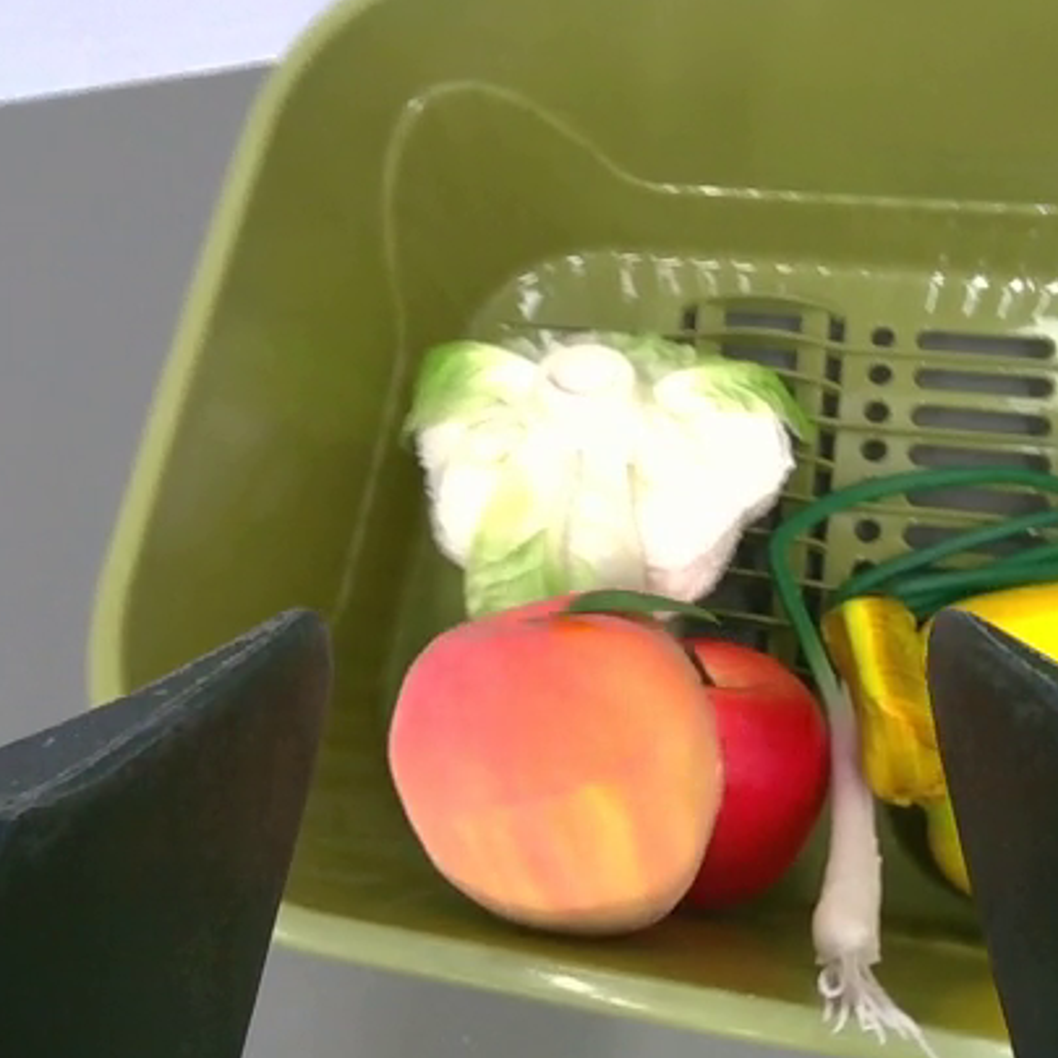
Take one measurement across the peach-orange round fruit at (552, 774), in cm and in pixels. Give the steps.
True size ≈ 7.2 cm
Opposite edges: (517, 920), (591, 615)
Apparent size = √((591 - 517)² + (920 - 615)²) = 314 px
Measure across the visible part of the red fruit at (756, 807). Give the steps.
True size ≈ 6.6 cm
Opposite edges: (754, 896), (761, 653)
Apparent size = √((761 - 754)² + (896 - 653)²) = 243 px
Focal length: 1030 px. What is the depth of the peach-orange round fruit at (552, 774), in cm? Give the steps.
Distance from the camera = focal length × true size / apparent size = 1030 × 7.2 / 314 = 23.6 cm
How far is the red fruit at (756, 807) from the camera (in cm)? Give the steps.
Distance from the camera = focal length × true size / apparent size = 1030 × 6.6 / 243 = 28.0 cm
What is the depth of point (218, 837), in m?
0.108
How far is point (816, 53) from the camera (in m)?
0.315
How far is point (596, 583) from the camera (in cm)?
29.5
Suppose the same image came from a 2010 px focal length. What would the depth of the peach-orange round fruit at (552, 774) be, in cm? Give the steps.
Distance from the camera = focal length × true size / apparent size = 2010 × 7.2 / 314 = 46.1 cm
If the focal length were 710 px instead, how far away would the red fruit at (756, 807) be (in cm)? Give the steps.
Distance from the camera = focal length × true size / apparent size = 710 × 6.6 / 243 = 19.3 cm
